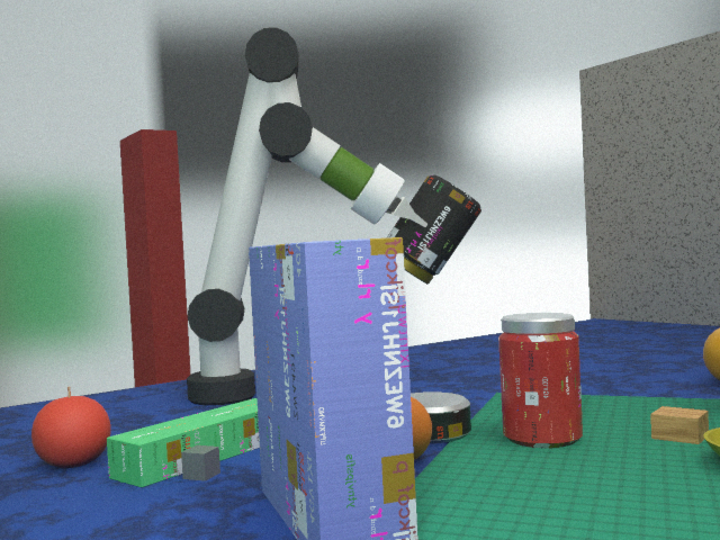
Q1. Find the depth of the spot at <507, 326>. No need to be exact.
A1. about 695 mm

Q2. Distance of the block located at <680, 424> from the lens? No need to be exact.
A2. about 682 mm

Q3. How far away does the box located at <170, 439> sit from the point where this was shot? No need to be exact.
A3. about 641 mm

